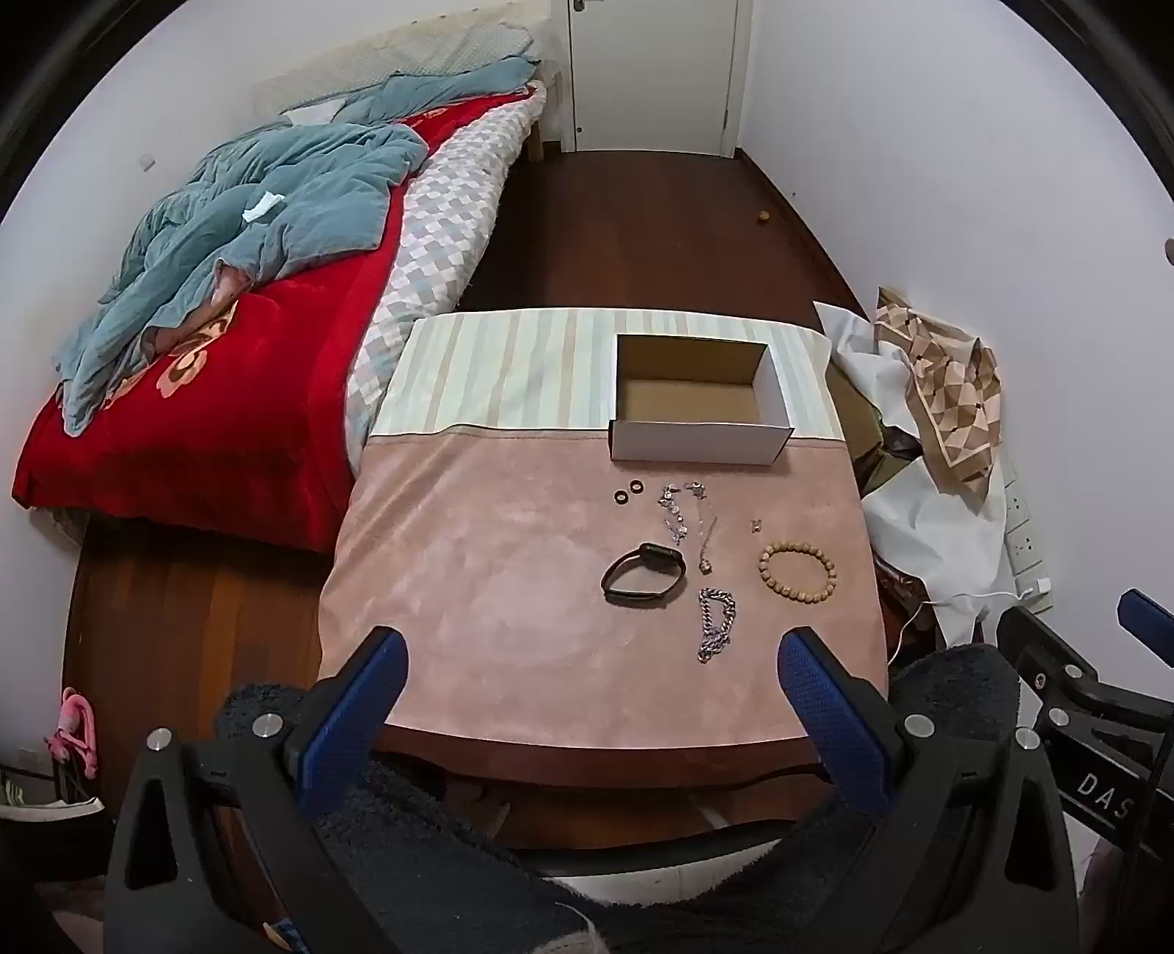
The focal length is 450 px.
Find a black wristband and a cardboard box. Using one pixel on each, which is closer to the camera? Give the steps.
Black wristband: pixel (658, 558), depth ≈ 39.8 cm
Cardboard box: pixel (690, 398), depth ≈ 50.8 cm
Compare the depths: 39.8 < 50.8
Closer: black wristband
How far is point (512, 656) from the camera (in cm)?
38.3
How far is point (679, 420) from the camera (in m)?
0.49
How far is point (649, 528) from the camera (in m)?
0.44
